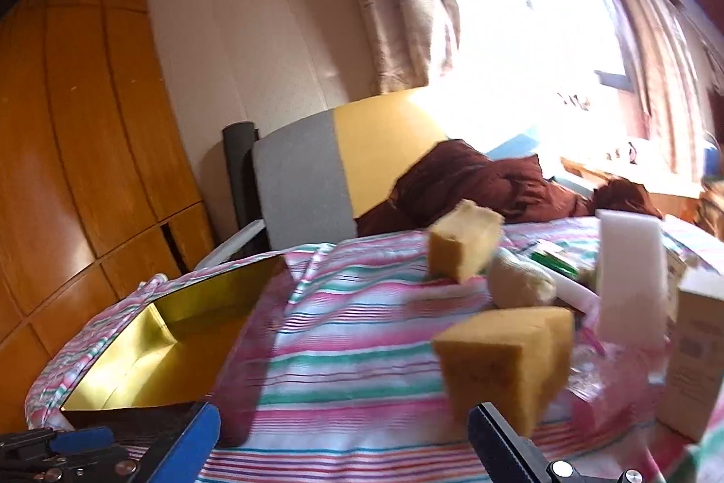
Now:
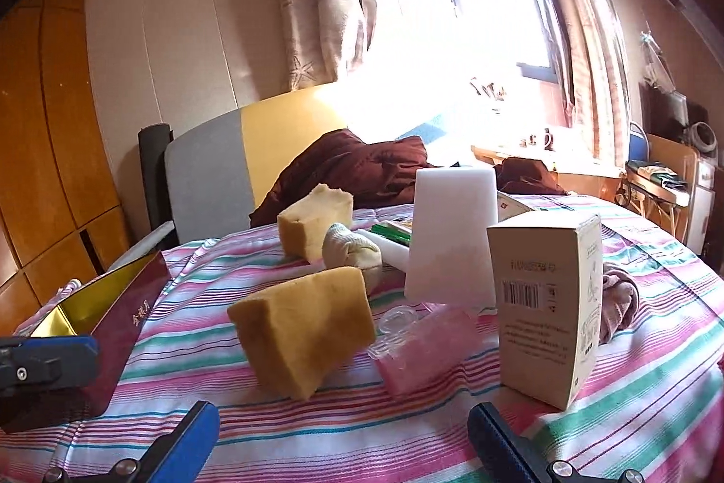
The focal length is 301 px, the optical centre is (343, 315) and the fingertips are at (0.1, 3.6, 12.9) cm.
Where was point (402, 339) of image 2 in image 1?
[598, 379]
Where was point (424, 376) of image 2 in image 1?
[613, 415]
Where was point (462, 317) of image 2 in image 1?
[637, 359]
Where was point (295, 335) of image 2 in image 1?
[534, 381]
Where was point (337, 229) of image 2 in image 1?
[505, 255]
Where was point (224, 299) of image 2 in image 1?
[375, 316]
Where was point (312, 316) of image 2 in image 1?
[546, 358]
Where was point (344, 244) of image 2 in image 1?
[523, 275]
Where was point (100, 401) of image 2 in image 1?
[238, 428]
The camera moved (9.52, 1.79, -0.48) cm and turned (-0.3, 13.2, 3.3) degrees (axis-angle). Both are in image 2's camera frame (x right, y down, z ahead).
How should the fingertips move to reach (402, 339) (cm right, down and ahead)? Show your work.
Same point in image 1: (598, 379)
Lens distortion: too large to triangulate
Estimated depth ≈ 17.1 cm
Right of the camera = (x − centre x) × depth / focal length = (402 − 343) × 17.1 / 301 = 3.4 cm
Down from the camera = (y − centre y) × depth / focal length = (339 − 315) × 17.1 / 301 = 1.4 cm
Offset = (right, down, depth) − fingertips = (3.4, 1.4, 17.1) − (0.1, 3.6, 12.9) = (3.3, -2.2, 4.2) cm
Between the fingers? no
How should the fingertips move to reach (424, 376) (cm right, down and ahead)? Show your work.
Same point in image 1: (613, 415)
Lens distortion: too large to triangulate
Estimated depth ≈ 16.4 cm
Right of the camera ≈ 4.6 cm
Down from the camera ≈ 3.5 cm
Offset = (right, down, depth) − fingertips = (4.6, 3.5, 16.4) − (0.1, 3.6, 12.9) = (4.5, -0.1, 3.5) cm
Between the fingers? no
